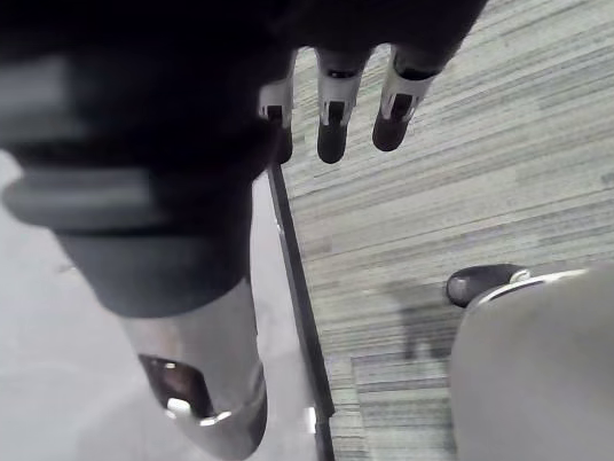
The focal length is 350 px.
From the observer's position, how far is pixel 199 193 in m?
0.053

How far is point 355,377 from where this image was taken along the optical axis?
2.039ft

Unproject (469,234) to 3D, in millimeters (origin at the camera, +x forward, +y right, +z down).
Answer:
(578, 262, 7)

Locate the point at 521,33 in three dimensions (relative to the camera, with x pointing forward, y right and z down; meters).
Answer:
(0.591, 0.345, -0.317)

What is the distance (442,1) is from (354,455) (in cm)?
70.0

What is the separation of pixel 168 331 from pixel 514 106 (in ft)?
2.175

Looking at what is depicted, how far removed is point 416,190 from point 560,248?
22.5 cm

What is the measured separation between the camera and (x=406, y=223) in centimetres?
62.0

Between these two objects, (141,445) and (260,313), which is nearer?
(141,445)

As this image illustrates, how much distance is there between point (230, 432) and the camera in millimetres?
78

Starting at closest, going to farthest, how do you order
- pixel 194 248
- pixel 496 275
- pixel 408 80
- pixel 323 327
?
pixel 194 248, pixel 408 80, pixel 496 275, pixel 323 327

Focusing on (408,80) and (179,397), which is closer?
(179,397)

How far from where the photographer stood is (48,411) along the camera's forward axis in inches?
9.44

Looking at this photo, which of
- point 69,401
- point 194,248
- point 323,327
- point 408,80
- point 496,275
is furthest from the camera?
point 323,327

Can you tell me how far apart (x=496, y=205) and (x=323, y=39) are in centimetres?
57.6

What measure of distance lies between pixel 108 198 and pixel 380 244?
1.993ft

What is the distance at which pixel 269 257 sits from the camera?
619 mm

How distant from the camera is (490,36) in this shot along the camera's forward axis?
0.604m

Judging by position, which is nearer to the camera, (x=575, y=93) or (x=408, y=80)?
(x=408, y=80)

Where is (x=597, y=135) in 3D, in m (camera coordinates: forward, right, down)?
(0.538, 0.426, -0.138)

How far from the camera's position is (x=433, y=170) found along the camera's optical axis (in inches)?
24.15

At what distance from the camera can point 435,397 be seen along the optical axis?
0.566m

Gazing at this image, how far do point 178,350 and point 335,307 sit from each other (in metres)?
0.607
